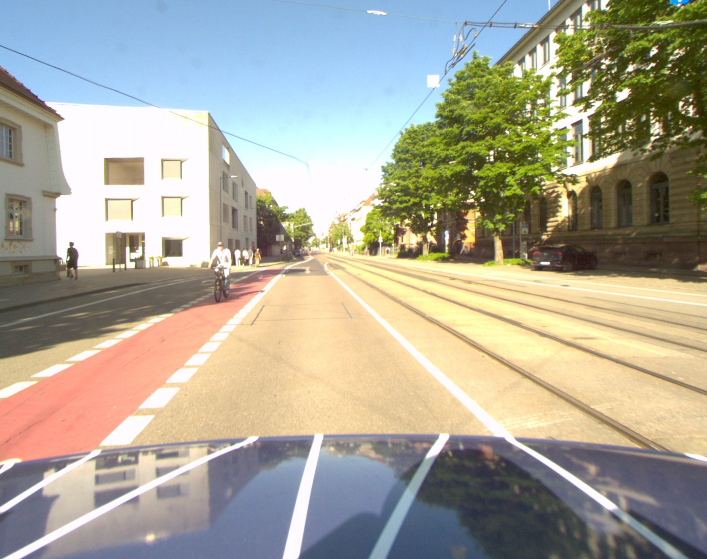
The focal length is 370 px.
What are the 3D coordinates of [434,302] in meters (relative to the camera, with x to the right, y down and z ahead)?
(2.28, 0.64, 11.14)

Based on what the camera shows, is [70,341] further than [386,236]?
No

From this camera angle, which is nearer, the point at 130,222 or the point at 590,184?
the point at 590,184

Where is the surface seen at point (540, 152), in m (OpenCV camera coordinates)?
(12.32, -8.59, 25.52)

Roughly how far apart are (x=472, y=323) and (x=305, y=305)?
15.5 feet

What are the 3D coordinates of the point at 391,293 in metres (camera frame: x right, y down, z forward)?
(1.23, 0.45, 13.28)

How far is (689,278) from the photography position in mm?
17936

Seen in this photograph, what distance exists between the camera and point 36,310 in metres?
10.5

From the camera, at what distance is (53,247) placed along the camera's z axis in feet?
54.7

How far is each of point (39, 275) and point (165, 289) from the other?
6210mm

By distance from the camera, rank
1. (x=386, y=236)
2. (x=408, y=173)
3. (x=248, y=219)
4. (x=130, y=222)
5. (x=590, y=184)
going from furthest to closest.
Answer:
1. (x=386, y=236)
2. (x=248, y=219)
3. (x=408, y=173)
4. (x=130, y=222)
5. (x=590, y=184)

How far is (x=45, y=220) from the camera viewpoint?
630 inches

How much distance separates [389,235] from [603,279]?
50440mm

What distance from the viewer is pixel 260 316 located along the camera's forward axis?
9268 millimetres

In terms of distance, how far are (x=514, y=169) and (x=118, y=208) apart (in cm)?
3165

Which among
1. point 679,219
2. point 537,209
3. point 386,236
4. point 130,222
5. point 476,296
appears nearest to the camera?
point 476,296

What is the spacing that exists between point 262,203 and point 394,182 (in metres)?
31.3

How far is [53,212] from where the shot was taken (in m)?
16.5

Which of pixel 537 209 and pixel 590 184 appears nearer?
pixel 590 184

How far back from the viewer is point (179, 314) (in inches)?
378

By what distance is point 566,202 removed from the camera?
29.4 meters

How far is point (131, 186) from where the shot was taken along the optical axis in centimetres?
3011

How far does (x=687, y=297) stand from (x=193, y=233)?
31.0 metres
